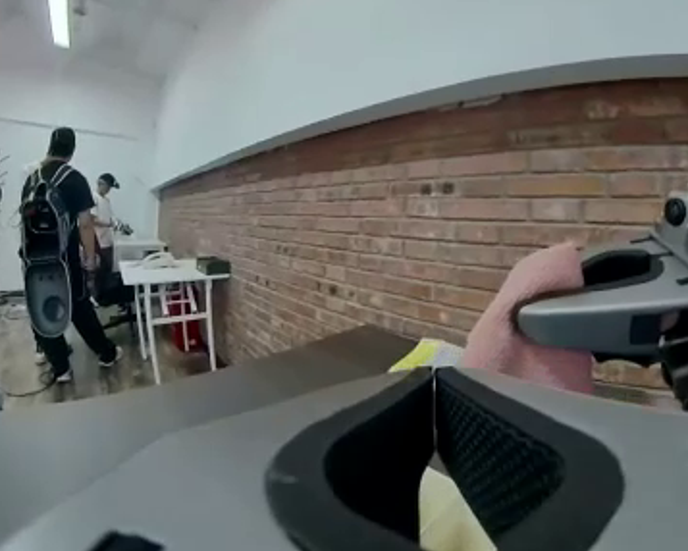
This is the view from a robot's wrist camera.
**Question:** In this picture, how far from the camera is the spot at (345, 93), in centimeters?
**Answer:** 81.4 centimeters

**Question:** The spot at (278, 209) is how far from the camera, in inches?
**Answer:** 55.8 inches

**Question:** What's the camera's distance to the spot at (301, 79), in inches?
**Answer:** 39.3 inches

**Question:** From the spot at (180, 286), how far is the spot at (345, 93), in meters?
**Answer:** 1.791 meters

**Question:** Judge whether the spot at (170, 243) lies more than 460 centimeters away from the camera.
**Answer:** no

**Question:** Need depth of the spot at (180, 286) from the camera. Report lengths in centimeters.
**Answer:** 204.0 centimeters

